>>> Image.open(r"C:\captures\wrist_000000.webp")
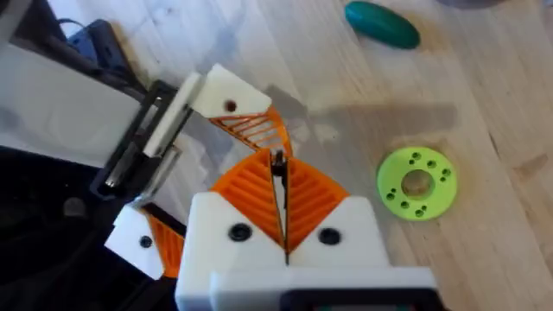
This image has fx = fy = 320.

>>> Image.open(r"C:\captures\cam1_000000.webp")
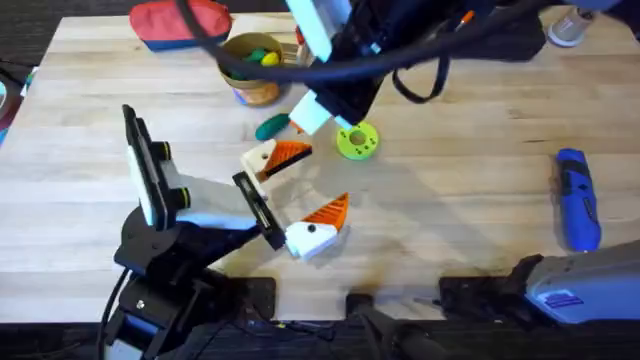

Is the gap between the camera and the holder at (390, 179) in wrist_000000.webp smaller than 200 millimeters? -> No
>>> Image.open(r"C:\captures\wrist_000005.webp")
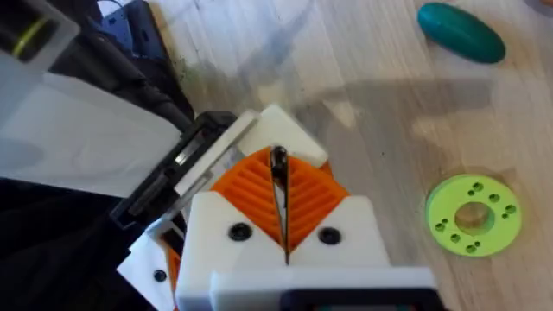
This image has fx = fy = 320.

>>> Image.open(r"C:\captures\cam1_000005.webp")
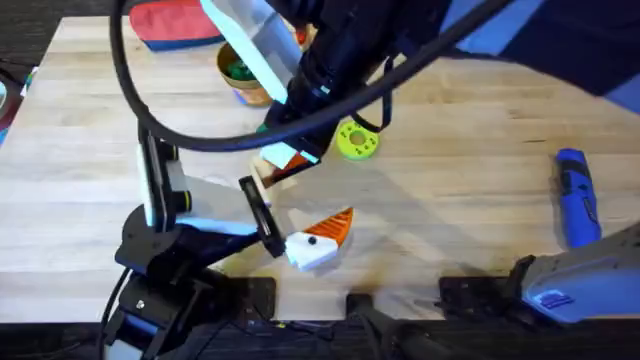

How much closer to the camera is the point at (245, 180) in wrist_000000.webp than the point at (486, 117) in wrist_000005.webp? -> 164 millimeters
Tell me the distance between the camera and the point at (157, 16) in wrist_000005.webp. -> 399 millimeters
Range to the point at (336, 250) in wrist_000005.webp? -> 124 millimeters
